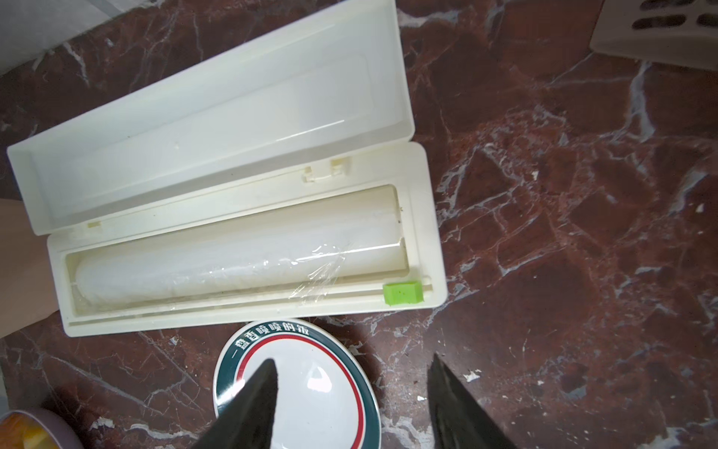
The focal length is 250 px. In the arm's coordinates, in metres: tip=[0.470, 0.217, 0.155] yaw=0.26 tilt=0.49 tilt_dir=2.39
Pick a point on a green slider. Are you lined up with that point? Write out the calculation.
Green slider: pixel (402, 292)
Where the gripper would land: (380, 307)
Error right in the picture ≈ 0.014 m
Error up in the picture ≈ 0.013 m
Picture right, in the arm's axes = (cos(yaw), sin(yaw)) = (cos(0.26), sin(0.26)) = (0.966, 0.257)
Picture up, in the arm's axes = (-sin(yaw), cos(yaw)) = (-0.257, 0.966)
Move = error right × picture right + error up × picture up = 0.014 × (0.966, 0.257) + 0.013 × (-0.257, 0.966) = (0.010, 0.016) m
New position = tip + move = (0.470, 0.217) + (0.010, 0.016) = (0.480, 0.233) m
Distance to move = √(0.010² + 0.016²) = 0.019 m
Lined up (within 0.02 m)? 0.019 < 0.02, so yes
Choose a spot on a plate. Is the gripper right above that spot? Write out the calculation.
Plate: pixel (318, 404)
Where the gripper would land: (380, 307)
Error right in the picture ≈ -0.073 m
Error up in the picture ≈ -0.127 m
Picture right, in the arm's axes = (cos(yaw), sin(yaw)) = (cos(0.26), sin(0.26)) = (0.966, 0.257)
Picture up, in the arm's axes = (-sin(yaw), cos(yaw)) = (-0.257, 0.966)
Move = error right × picture right + error up × picture up = -0.073 × (0.966, 0.257) + (-0.127) × (-0.257, 0.966) = (-0.038, -0.141) m
New position = tip + move = (0.470, 0.217) + (-0.038, -0.141) = (0.432, 0.076) m
Distance to move = √((-0.038)² + (-0.141)²) = 0.146 m
Lined up (within 0.02 m)? 0.146 ≥ 0.02, so no
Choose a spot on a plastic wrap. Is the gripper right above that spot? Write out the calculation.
Plastic wrap: pixel (322, 268)
Where the gripper would land: (380, 307)
Error right in the picture ≈ -0.039 m
Error up in the picture ≈ 0.021 m
Picture right, in the arm's axes = (cos(yaw), sin(yaw)) = (cos(0.26), sin(0.26)) = (0.966, 0.257)
Picture up, in the arm's axes = (-sin(yaw), cos(yaw)) = (-0.257, 0.966)
Move = error right × picture right + error up × picture up = -0.039 × (0.966, 0.257) + 0.021 × (-0.257, 0.966) = (-0.043, 0.010) m
New position = tip + move = (0.470, 0.217) + (-0.043, 0.010) = (0.427, 0.227) m
Distance to move = √((-0.043)² + 0.010²) = 0.044 m
Lined up (within 0.02 m)? 0.044 ≥ 0.02, so no
